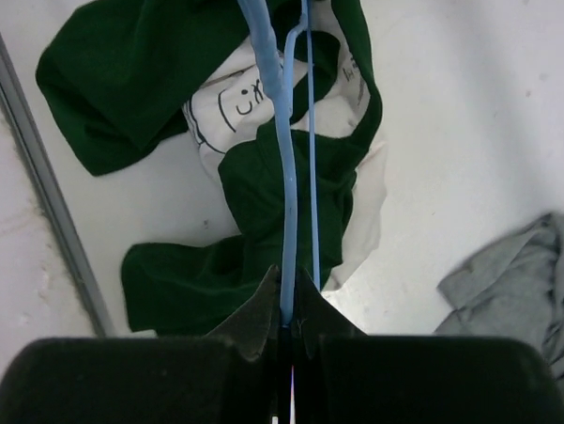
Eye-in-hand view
Q1. Report the depth value at the point at 218,147. I need it in cm. Return JSON.
A1. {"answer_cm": 32.0}

Q2. How far off is the point at 59,212 from whoever took this picture? I need it in cm. Return JSON.
A2. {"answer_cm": 35.6}

Q3. In this image, which is closer: the point at 310,322 or the point at 419,326? Return JSON.
A3. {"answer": "point at 310,322"}

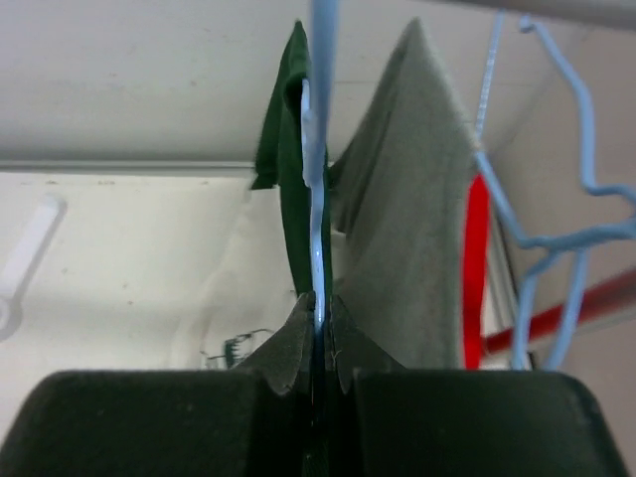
Q4. Report the depth value at the point at 610,387. I need it in cm. Return JSON.
A4. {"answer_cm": 49.3}

Q5. How far off is the point at 261,238 from whoever took this picture? I need it in cm. Return JSON.
A5. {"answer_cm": 60.2}

